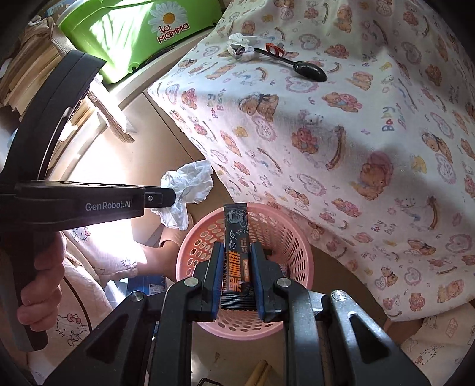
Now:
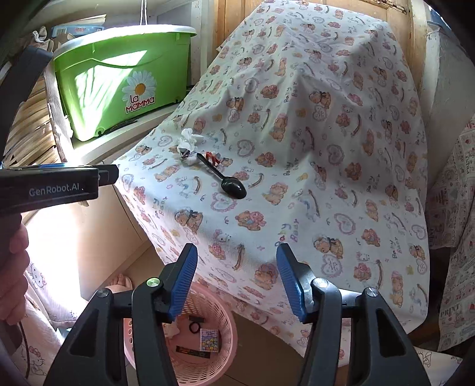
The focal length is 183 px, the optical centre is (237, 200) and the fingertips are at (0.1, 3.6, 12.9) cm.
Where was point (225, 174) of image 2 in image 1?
[295, 60]
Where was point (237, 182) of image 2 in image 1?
[313, 65]
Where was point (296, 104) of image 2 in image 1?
out of view
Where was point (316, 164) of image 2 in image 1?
[395, 59]
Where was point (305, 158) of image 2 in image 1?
[381, 52]
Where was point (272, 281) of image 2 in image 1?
[385, 181]
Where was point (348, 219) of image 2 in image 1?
[444, 122]
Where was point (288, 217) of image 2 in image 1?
[387, 100]
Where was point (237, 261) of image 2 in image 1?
[335, 151]
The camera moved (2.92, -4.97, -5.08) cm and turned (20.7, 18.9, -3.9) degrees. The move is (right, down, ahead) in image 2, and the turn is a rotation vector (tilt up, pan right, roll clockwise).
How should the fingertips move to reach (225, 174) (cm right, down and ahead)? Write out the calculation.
Match in image 1: (295, 60)
Lens distortion: too large to triangulate
Estimated depth ≈ 27.3 cm
Right of the camera = (x − centre x) × depth ÷ focal length = (225 − 237) × 27.3 ÷ 183 = -1.8 cm
Down from the camera = (y − centre y) × depth ÷ focal length = (174 − 200) × 27.3 ÷ 183 = -3.9 cm
Offset = (right, down, depth) − fingertips = (-1.8, -3.9, 27.3) − (0.1, 3.6, 12.9) = (-1.9, -7.5, 14.4) cm
Between the fingers? no
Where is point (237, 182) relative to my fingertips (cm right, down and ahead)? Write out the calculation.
Match in image 1: (313, 65)
Lens distortion: too large to triangulate
Estimated depth ≈ 24.4 cm
Right of the camera = (x − centre x) × depth ÷ focal length = (237 − 237) × 24.4 ÷ 183 = 0.0 cm
Down from the camera = (y − centre y) × depth ÷ focal length = (182 − 200) × 24.4 ÷ 183 = -2.4 cm
Offset = (right, down, depth) − fingertips = (0.0, -2.4, 24.4) − (0.1, 3.6, 12.9) = (-0.1, -6.0, 11.5) cm
Between the fingers? no
